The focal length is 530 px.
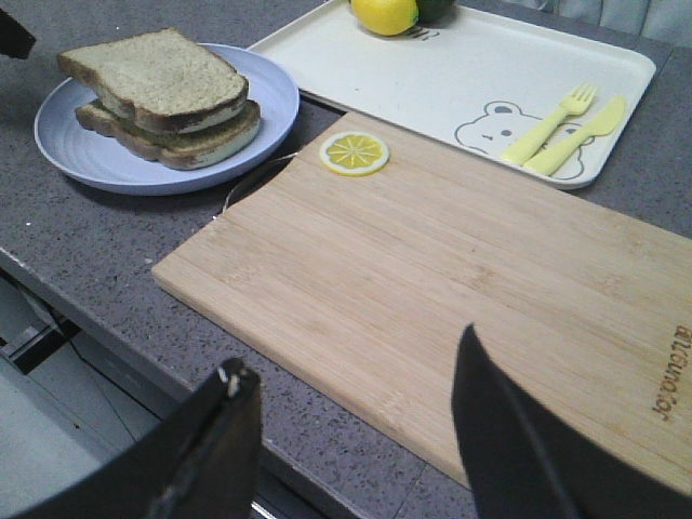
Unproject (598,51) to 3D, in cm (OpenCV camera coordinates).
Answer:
(28.3, -21.6, 59.4)

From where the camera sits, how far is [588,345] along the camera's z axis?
0.32 meters

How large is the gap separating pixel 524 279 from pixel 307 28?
43.4cm

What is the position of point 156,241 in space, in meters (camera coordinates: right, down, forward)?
(-0.140, -0.004, 0.400)

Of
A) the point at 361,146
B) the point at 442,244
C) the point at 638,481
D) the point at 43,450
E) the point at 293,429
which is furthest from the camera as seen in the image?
the point at 43,450

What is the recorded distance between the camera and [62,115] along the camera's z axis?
484mm

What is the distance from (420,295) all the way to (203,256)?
149 mm

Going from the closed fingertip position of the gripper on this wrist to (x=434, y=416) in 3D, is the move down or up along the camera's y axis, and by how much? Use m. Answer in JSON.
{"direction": "down", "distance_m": 0.059}

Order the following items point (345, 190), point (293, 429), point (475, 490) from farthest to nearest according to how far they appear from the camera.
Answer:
point (345, 190) → point (293, 429) → point (475, 490)

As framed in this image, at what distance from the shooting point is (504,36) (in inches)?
24.74

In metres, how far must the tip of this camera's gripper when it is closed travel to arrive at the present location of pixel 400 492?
0.19

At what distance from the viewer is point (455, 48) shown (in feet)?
2.00

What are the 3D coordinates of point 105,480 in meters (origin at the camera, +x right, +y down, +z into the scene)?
(-0.031, 0.031, 0.070)

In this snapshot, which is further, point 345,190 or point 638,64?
point 638,64

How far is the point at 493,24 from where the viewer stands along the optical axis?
0.64 metres

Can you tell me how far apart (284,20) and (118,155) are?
309mm

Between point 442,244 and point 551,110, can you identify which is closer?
point 442,244

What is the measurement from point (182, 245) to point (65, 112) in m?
0.22

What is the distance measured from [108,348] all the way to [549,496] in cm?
34.7

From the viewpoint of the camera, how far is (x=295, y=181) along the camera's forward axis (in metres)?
0.42

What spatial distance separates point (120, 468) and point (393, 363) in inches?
9.68

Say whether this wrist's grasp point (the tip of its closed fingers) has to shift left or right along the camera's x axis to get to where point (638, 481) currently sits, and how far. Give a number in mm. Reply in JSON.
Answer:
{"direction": "right", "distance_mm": 34}

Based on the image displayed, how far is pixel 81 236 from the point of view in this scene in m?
0.40

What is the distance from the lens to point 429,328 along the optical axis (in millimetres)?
326

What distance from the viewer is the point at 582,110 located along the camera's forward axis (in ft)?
1.67

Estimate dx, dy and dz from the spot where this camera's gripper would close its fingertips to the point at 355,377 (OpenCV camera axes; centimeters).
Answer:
(0.4, 4.2, 18.6)
